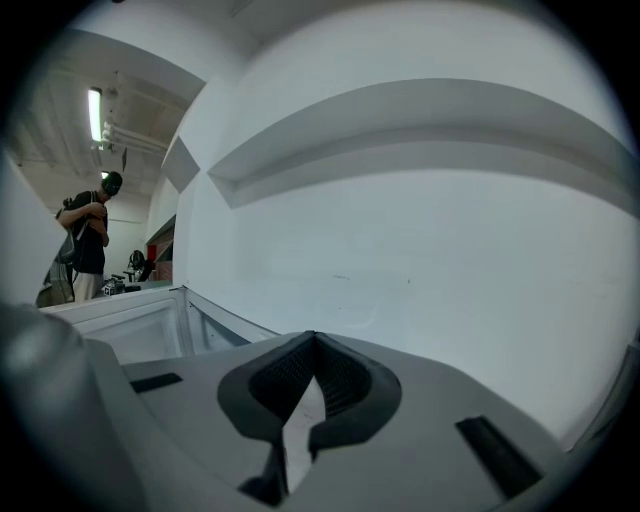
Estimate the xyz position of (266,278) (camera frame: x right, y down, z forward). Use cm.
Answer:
(-19.8, 8.5, 54.7)

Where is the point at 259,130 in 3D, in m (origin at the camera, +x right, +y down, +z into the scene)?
(-0.187, -0.394, 0.375)

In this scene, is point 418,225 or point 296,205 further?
point 296,205

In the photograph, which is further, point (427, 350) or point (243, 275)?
point (243, 275)

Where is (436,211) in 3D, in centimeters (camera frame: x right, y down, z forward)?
(28.6, -10.8, 30.6)

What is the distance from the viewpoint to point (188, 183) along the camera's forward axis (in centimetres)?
61.7

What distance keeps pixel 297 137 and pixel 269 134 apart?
91mm

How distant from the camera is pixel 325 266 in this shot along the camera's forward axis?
438mm

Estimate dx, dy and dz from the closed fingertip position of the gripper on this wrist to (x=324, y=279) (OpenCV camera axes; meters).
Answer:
(0.023, 0.016, 0.330)

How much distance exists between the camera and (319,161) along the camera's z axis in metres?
0.460

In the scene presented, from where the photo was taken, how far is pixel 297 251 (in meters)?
0.487

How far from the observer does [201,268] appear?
1.879 feet

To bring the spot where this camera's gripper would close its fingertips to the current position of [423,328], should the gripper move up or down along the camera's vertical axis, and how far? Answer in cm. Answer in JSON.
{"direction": "down", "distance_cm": 12.4}

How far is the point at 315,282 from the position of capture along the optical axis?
449 millimetres

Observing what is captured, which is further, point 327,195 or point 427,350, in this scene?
point 327,195

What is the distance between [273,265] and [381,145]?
52.8 centimetres

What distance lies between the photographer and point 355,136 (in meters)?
0.402

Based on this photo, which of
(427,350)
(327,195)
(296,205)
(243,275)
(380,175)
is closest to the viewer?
(427,350)

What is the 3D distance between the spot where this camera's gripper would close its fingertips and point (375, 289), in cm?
30.4

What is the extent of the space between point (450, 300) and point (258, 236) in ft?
2.143

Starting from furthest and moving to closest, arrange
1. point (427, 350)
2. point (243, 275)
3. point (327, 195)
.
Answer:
point (243, 275), point (327, 195), point (427, 350)

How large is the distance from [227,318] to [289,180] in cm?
49.3

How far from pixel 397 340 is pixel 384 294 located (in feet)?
0.412

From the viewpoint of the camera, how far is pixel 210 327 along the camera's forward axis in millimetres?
320

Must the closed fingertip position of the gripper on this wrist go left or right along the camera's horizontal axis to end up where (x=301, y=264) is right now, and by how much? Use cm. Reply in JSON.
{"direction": "left", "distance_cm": 4.9}

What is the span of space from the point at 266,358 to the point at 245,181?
78.5cm

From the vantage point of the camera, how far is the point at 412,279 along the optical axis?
12.92 inches
